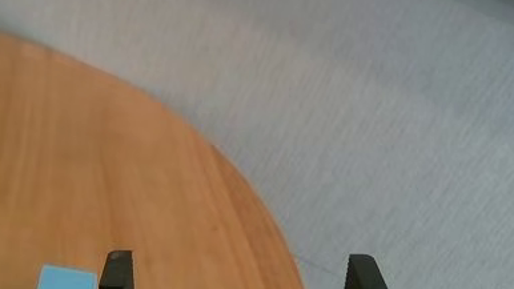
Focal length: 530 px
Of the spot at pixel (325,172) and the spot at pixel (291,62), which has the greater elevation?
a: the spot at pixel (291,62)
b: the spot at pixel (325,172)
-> a
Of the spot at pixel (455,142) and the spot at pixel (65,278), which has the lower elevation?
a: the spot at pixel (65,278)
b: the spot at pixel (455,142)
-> a
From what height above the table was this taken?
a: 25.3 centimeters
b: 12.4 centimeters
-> a
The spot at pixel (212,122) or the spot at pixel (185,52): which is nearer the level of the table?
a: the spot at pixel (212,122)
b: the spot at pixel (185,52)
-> a
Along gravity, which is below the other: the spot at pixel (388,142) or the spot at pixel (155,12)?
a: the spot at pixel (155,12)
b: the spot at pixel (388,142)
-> b
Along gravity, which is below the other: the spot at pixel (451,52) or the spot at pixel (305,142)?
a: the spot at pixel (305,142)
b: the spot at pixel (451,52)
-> a
